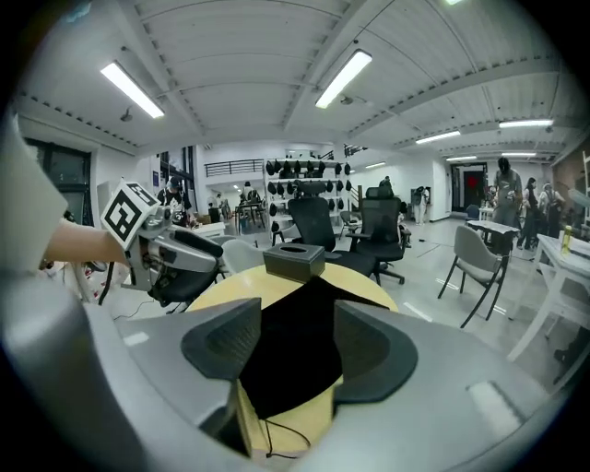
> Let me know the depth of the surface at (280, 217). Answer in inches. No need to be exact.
approximately 110 inches
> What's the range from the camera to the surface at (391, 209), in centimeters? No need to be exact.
approximately 149 centimeters
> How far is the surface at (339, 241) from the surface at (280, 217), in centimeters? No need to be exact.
approximately 139 centimeters
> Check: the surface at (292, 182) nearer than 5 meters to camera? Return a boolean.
true
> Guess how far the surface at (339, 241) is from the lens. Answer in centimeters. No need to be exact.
approximately 299 centimeters
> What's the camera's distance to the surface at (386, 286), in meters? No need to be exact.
approximately 1.37 meters
